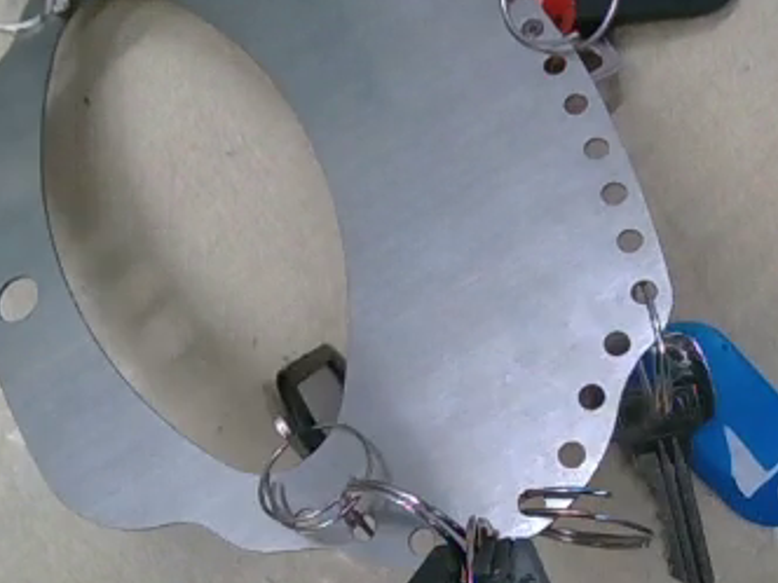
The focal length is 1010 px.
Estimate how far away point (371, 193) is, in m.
0.179
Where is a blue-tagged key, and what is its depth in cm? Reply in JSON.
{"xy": [762, 462], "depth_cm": 19.3}
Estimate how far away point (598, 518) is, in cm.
19.3
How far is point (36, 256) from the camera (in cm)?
19.3
